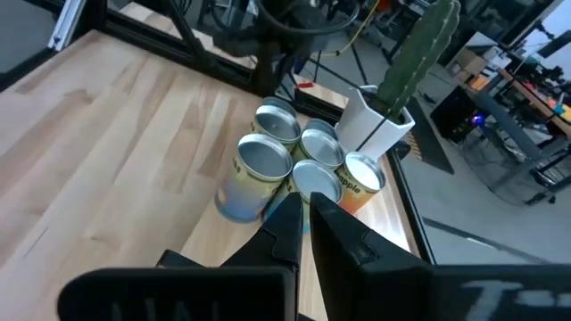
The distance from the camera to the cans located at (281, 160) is 0.3 m.
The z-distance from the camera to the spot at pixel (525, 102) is 3.4 m.
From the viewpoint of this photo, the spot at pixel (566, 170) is 3.2 m away.
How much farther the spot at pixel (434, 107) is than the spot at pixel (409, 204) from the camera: 3.2 m.
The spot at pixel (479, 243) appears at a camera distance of 2.2 m.
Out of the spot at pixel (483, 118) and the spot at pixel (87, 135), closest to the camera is the spot at pixel (87, 135).
